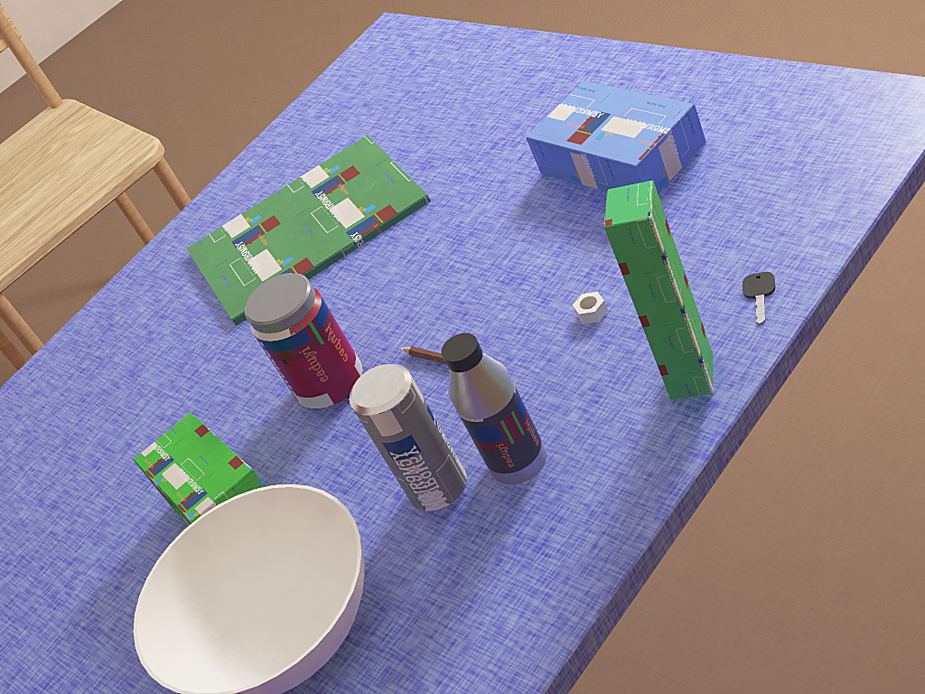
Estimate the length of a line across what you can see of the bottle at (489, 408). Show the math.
Actual size ≈ 5.0 cm
Endpoints: (462, 422), (518, 394)
Apparent size = √((518 - 462)² + (422 - 394)²) = 63 px
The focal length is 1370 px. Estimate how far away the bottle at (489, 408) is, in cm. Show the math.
Distance = focal length · actual size / apparent size = 1370 · 5.0 / 63 = 108.7 cm
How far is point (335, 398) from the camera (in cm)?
127.9
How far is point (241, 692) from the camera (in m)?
1.002
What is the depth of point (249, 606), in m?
1.145
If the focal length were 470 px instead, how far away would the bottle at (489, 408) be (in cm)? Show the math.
Distance = focal length · actual size / apparent size = 470 · 5.0 / 63 = 37.3 cm
